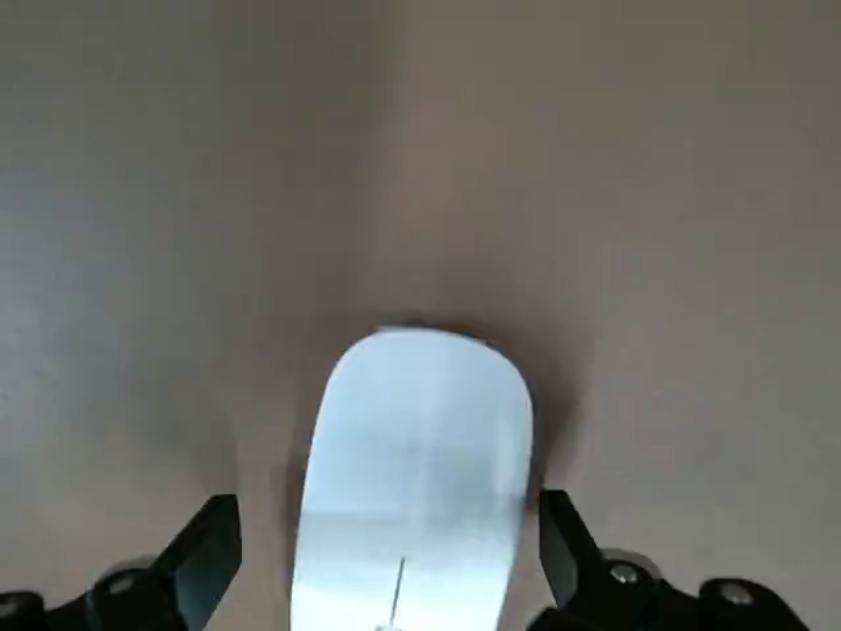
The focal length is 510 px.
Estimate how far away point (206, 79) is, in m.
0.14
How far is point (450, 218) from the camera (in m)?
0.14
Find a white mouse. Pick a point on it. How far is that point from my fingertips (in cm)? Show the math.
Where the fingertips would meet: at (394, 496), depth ≈ 15.6 cm
White mouse: at (415, 483), depth ≈ 13.2 cm
Ahead = object depth - fingertip depth = 13.2 - 15.6 = -2.4 cm
Right of the fingertips ≈ 0.7 cm
Down from the fingertips ≈ -1.2 cm
Straight-line distance = √(ahead² + right² + down²) = √((-2.4)² + 0.7² + (-1.2)²) = 2.8 cm
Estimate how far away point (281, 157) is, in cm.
13.9
